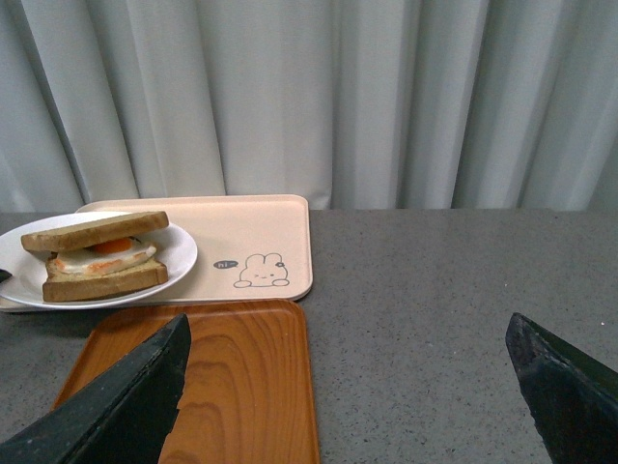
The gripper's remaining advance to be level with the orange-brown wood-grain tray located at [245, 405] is 14 cm.
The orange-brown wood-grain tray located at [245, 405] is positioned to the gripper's left.
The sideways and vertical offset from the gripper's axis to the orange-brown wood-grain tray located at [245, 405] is 6 cm to the left and 22 cm down.
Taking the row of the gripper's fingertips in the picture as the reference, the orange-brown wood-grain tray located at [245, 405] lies below it.
